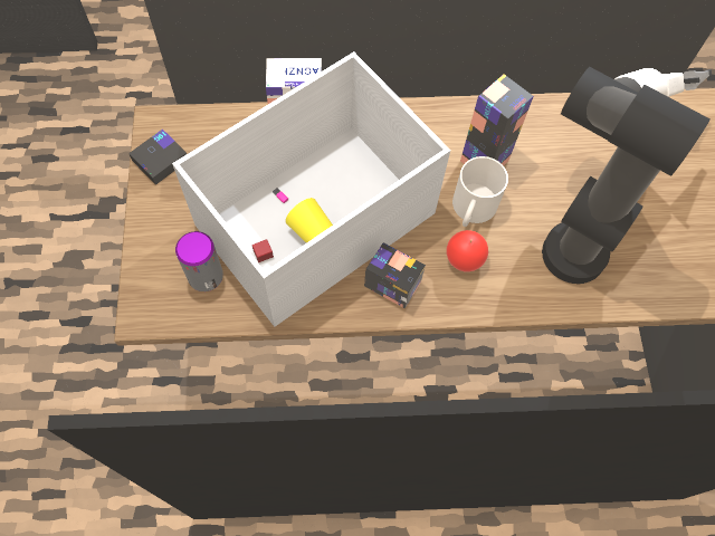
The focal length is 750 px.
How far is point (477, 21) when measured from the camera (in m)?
1.832

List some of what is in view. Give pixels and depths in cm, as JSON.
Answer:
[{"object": "can", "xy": [199, 260], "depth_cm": 126.8}, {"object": "mug", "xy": [480, 182], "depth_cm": 147.1}, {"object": "box", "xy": [393, 275], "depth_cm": 131.3}, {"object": "block", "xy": [263, 250], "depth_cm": 138.1}]

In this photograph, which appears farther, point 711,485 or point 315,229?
point 711,485

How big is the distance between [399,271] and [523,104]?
360mm

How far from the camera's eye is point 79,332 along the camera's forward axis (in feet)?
7.598

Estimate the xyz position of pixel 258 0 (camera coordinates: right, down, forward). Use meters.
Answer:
(-0.227, -0.615, 1.727)

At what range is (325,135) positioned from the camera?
1.482 m

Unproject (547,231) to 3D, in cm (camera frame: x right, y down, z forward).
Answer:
(36.3, -6.9, 144.5)

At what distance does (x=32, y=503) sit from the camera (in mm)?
2105

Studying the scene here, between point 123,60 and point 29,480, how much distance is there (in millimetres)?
1505

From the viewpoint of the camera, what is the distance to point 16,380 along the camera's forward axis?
2248mm

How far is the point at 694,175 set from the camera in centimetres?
150.4

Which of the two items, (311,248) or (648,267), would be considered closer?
(311,248)

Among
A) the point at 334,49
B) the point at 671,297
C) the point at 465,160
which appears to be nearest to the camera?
the point at 671,297

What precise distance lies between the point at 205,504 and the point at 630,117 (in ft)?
4.354

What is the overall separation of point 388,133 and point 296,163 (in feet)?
0.673

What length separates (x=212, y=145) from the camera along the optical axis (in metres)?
1.253

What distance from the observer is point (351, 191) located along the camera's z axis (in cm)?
146.7
